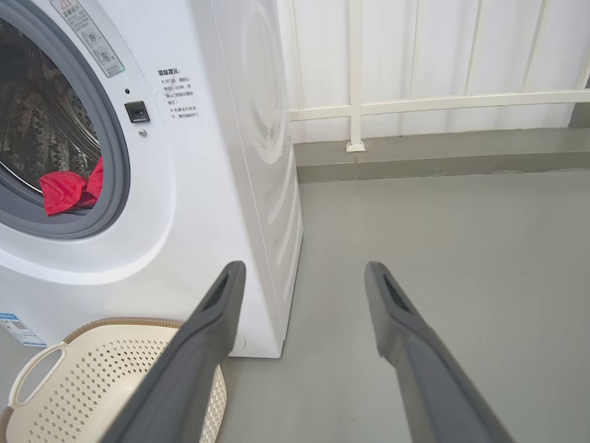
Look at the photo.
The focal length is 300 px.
what is distance between the point at (332, 183) and the point at (369, 111)
Give it in cm.
Answer: The direct distance between the point at (332, 183) and the point at (369, 111) works out to 30.7 cm.
Please give distance of the point at (96, 240) from the point at (359, 261). Give it in cm.
Answer: The vector from the point at (96, 240) to the point at (359, 261) has a length of 58.7 cm.
How far does the camera sit from the point at (369, 111)? Give it in cm.
Answer: The distance between the lens and the point at (369, 111) is 119.9 cm.
what depth is the point at (96, 240) at
Give it in cm.
Answer: Along the camera's viewing axis, the point at (96, 240) is 45.3 cm out.
What's the z-distance of the point at (120, 289) from the camera? Give it in cm.
Answer: In camera coordinates, the point at (120, 289) has a depth of 47.7 cm.
